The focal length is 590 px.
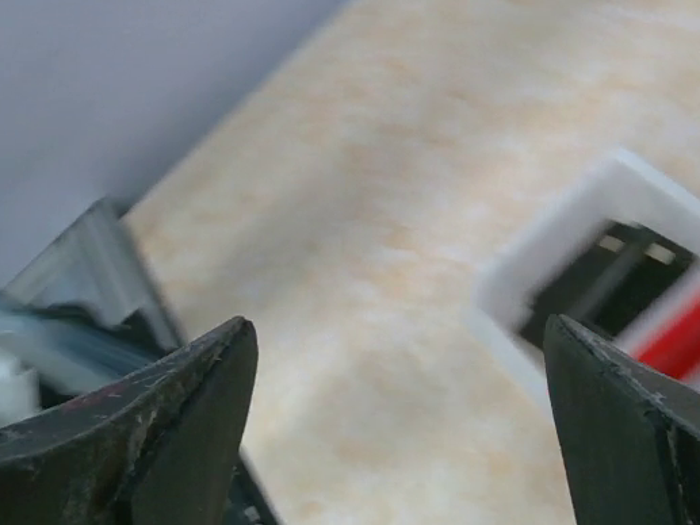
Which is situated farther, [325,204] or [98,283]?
[98,283]

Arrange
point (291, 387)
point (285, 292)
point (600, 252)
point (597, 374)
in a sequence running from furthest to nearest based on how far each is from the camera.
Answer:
point (285, 292) → point (291, 387) → point (600, 252) → point (597, 374)

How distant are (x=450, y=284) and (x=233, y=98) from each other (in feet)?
1.506

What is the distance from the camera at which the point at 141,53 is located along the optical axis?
2.380ft

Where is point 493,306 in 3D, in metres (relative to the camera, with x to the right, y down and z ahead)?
(0.114, 0.035, 0.457)

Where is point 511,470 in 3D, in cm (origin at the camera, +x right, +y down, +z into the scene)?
(12.4, 15.9, 43.9)

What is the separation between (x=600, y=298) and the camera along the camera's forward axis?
1.393 ft

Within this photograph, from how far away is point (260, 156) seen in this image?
0.715m

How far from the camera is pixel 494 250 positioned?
1.699 feet

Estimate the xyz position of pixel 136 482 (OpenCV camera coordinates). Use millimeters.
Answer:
(-30, 31, 86)

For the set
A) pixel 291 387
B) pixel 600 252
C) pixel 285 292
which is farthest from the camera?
pixel 285 292

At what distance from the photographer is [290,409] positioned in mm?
555

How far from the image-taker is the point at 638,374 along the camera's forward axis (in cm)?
9.8

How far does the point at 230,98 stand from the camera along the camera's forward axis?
821mm

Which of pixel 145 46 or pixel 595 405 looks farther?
pixel 145 46

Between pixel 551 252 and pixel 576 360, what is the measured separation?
14.05 inches

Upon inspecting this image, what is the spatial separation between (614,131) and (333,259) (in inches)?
11.63

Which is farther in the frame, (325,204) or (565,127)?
(325,204)

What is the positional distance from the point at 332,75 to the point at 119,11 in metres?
0.247

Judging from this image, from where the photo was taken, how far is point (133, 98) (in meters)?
0.757

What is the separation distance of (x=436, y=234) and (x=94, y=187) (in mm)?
496

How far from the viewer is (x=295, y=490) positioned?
20.51 inches

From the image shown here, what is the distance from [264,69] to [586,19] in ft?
1.426
